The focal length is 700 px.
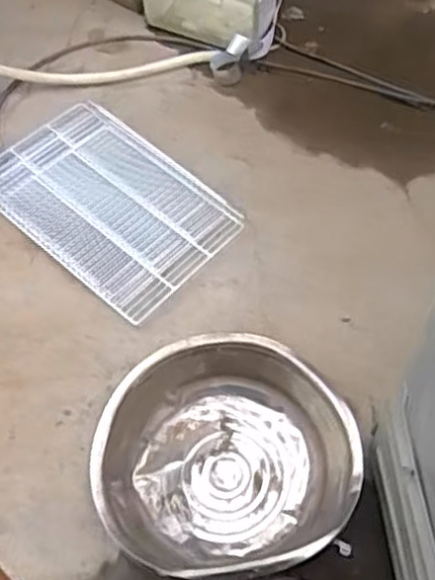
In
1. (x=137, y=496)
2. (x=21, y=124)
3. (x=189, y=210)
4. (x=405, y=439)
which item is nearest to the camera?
(x=405, y=439)

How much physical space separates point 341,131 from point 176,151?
1.572 ft

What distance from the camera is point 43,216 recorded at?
172.1 centimetres

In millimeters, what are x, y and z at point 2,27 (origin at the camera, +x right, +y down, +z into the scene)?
(-646, -790, 2101)

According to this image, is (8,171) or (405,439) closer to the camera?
(405,439)

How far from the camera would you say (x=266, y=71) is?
206.4cm

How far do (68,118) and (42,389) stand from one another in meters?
0.79

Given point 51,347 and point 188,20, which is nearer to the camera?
point 51,347

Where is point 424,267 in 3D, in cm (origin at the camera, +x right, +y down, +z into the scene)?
(49.2, -5.3, 163.9)

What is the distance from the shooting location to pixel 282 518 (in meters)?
1.37

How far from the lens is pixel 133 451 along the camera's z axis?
140.4 centimetres

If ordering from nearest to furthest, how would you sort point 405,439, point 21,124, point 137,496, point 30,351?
point 405,439 < point 137,496 < point 30,351 < point 21,124

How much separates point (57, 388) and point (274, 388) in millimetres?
443

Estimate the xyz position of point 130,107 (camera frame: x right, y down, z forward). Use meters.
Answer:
(-0.245, -0.511, 1.948)

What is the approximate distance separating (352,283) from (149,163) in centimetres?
60.6

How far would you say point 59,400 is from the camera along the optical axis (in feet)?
4.83

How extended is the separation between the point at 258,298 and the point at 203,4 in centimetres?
100.5

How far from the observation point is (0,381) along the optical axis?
150.5 centimetres

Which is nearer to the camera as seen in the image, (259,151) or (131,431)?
(131,431)

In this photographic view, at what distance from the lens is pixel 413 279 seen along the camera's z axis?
1.62 m

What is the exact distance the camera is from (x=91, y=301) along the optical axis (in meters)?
1.60

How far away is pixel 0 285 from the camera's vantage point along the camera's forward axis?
5.356ft

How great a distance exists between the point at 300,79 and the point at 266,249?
638 millimetres
